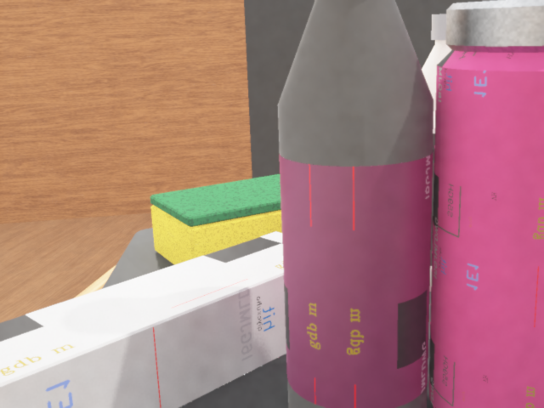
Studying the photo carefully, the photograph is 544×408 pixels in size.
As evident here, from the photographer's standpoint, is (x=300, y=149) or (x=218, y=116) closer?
(x=300, y=149)

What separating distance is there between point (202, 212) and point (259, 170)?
0.407m

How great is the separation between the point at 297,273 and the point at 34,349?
3.78 inches

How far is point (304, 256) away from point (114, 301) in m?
0.092

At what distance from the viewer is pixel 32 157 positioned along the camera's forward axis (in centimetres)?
358.8

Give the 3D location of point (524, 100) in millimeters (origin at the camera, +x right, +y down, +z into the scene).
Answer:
(73, -30, 198)

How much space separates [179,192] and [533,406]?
0.935 feet

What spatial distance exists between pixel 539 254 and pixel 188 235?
9.11 inches

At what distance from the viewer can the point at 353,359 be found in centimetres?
23.2

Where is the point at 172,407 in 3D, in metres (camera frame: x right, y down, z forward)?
(-0.039, 0.080, 0.268)

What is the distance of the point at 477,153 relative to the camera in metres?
0.211

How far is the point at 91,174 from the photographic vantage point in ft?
11.983

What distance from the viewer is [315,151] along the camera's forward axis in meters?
0.218

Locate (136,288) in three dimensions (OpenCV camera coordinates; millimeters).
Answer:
(-58, 36, 291)

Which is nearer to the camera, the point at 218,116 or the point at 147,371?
the point at 147,371

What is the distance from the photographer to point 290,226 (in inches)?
9.25

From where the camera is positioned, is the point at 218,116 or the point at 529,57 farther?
the point at 218,116

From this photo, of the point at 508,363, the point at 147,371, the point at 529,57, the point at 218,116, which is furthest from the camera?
the point at 218,116

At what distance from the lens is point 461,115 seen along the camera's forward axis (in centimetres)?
21.4

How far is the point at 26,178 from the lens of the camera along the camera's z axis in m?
3.610

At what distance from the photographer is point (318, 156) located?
218mm

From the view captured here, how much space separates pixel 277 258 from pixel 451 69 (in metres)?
0.136

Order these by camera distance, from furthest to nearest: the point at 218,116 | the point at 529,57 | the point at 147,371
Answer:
the point at 218,116 → the point at 147,371 → the point at 529,57
